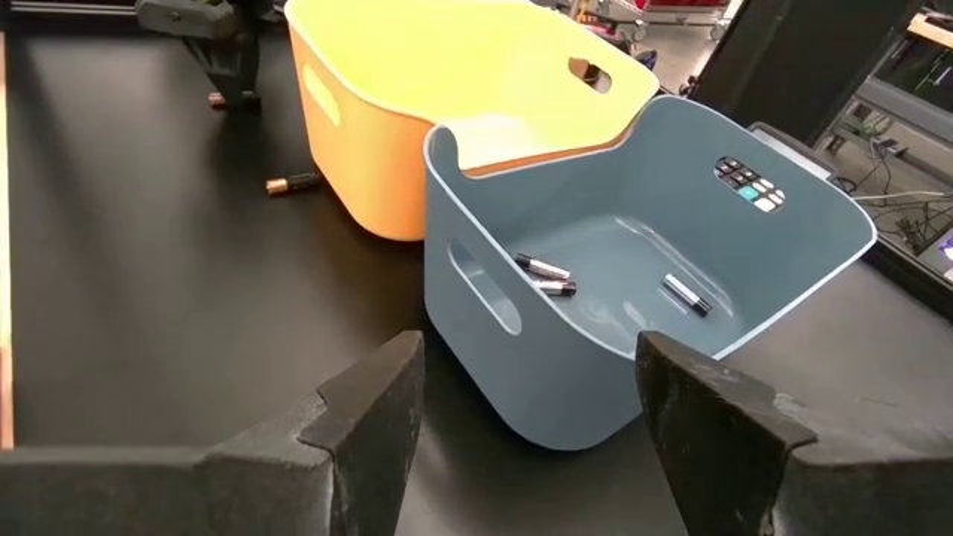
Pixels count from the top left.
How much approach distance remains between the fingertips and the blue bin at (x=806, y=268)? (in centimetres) 23 centimetres
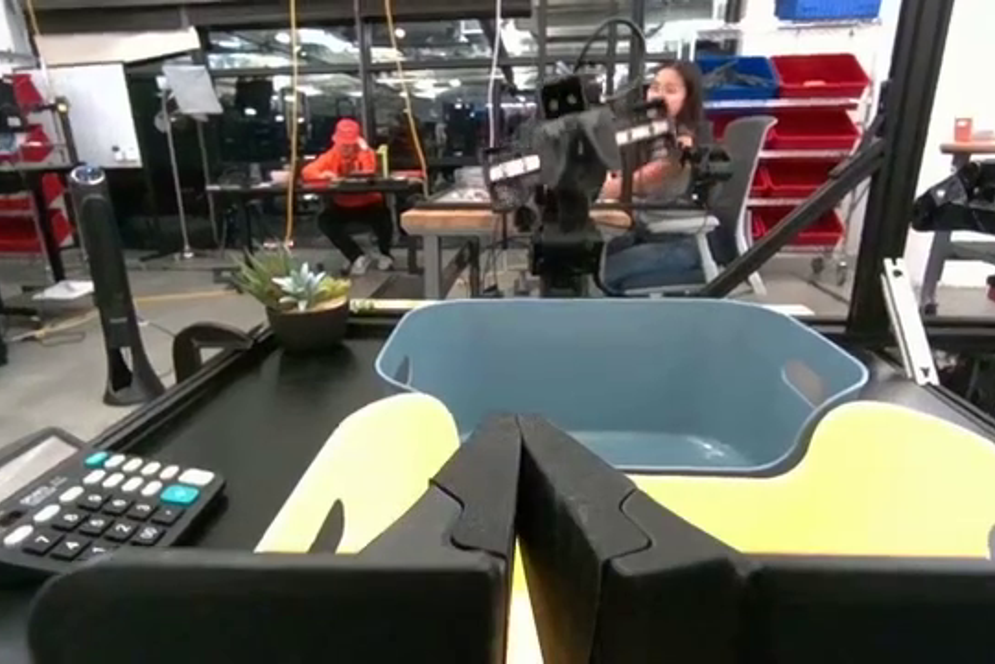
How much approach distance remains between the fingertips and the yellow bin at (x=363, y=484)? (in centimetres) 15 centimetres
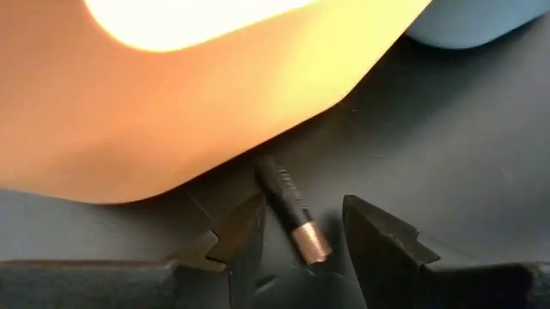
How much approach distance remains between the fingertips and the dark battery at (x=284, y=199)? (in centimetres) 1 centimetre
